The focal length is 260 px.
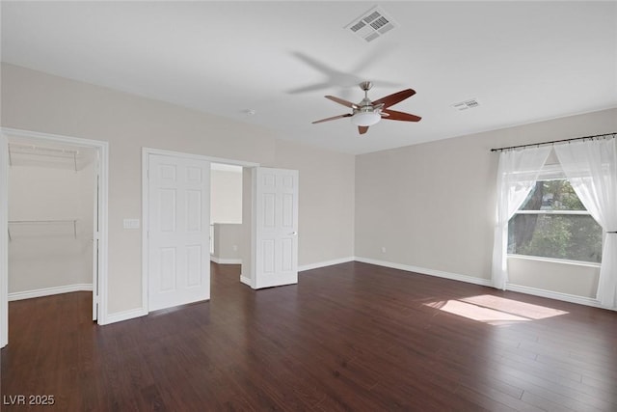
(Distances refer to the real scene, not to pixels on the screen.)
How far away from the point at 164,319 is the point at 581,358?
15.3ft

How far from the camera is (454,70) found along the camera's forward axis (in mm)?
2801

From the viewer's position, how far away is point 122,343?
9.23 feet

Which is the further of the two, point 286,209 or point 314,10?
point 286,209

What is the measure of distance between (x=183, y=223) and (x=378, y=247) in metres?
4.67

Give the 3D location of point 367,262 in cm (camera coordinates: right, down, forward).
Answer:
(157, 150, 687)

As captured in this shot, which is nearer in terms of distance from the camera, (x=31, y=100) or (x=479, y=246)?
(x=31, y=100)

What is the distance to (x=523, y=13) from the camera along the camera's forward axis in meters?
1.98

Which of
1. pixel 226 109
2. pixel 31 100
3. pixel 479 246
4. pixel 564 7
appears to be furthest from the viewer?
pixel 479 246

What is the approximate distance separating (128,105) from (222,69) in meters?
1.54

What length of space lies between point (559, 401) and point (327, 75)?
352 centimetres

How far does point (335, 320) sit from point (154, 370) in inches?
80.2

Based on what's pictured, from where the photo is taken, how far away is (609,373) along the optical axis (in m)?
2.33

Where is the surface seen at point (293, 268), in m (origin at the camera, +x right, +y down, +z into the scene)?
(-0.30, 1.25, 5.17)

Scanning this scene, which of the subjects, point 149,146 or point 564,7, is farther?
point 149,146

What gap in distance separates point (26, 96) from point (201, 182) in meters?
2.01

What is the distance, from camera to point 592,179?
387 cm

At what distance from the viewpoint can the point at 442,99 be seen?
355cm

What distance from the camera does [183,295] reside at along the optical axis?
389 cm

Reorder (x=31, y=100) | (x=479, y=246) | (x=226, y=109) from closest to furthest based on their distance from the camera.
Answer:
(x=31, y=100) → (x=226, y=109) → (x=479, y=246)

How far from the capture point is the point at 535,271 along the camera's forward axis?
4414mm

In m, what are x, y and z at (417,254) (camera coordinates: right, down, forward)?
(2.49, 1.10, 5.92)

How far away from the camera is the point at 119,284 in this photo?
332 centimetres
